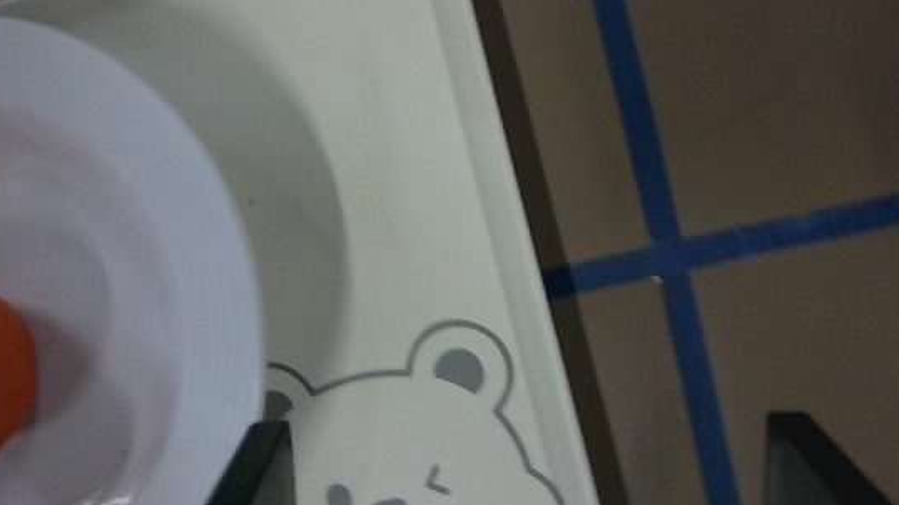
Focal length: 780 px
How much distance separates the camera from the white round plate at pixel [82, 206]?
28.6 centimetres
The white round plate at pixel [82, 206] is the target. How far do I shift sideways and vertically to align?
Left: 15.3 centimetres, then up: 2.5 centimetres
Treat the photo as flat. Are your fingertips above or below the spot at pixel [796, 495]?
Above
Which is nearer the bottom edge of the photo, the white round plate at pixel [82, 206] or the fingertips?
The fingertips
